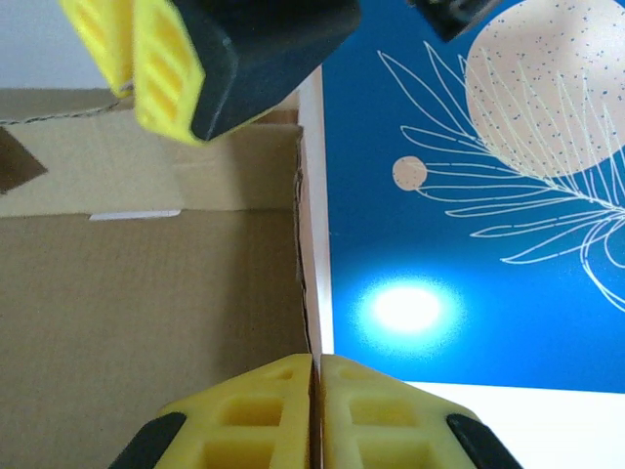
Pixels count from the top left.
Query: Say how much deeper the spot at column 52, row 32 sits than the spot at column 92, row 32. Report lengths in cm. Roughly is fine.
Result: About 13 centimetres.
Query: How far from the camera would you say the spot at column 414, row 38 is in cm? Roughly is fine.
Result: About 39 centimetres.
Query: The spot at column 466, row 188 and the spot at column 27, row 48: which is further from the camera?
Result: The spot at column 466, row 188.
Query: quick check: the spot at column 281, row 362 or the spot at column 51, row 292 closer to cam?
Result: The spot at column 281, row 362.
